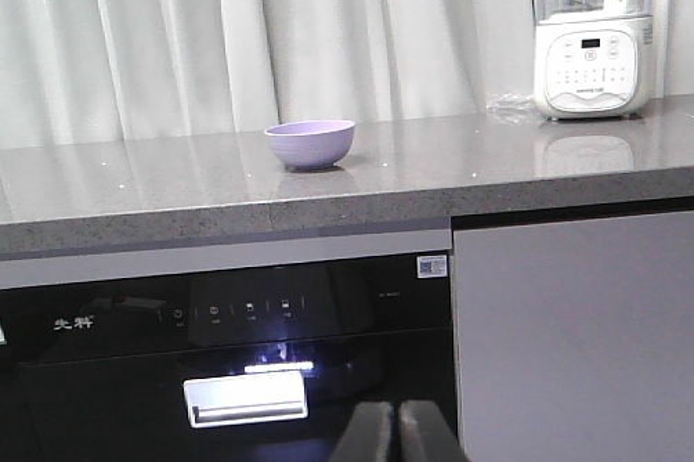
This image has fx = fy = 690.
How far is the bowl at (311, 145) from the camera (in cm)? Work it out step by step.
Real size ≈ 11.4 cm
Edges: (270, 145), (350, 145)
Size in the image = 350 - 270 = 80 px
Distance = focal length * real size / size in the image = 690 * 11.4 / 80 = 98.3 cm
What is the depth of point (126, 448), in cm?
98.1
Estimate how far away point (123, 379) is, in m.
0.94
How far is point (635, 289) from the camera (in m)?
0.92
